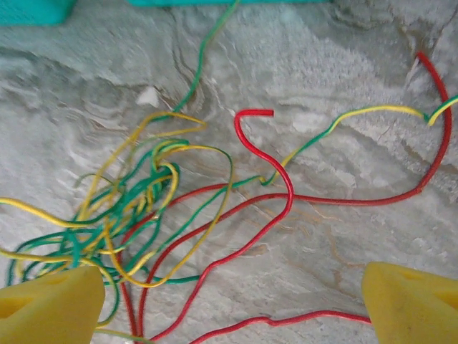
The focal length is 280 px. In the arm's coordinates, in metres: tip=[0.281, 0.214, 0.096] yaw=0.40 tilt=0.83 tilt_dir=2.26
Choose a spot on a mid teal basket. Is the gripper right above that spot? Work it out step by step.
Mid teal basket: pixel (16, 12)
Spot straight below the gripper: (274, 274)
Offset right in the image: about -0.231 m
Offset up in the image: about 0.247 m
Image right, in the arm's axes = (cos(yaw), sin(yaw)) = (cos(0.40), sin(0.40)) = (0.921, 0.389)
Image up, in the arm's axes = (-sin(yaw), cos(yaw)) = (-0.389, 0.921)
Move = offset right * image right + offset up * image up = -0.231 * (0.921, 0.389) + 0.247 * (-0.389, 0.921) = (-0.309, 0.138) m
Goal = tip + move = (0.281, 0.214) + (-0.309, 0.138) = (-0.028, 0.352) m
Length of the move = sqrt((-0.309)^2 + 0.138^2) = 0.338 m
Lined up (within 0.02 m)? 0.338 >= 0.02, so no
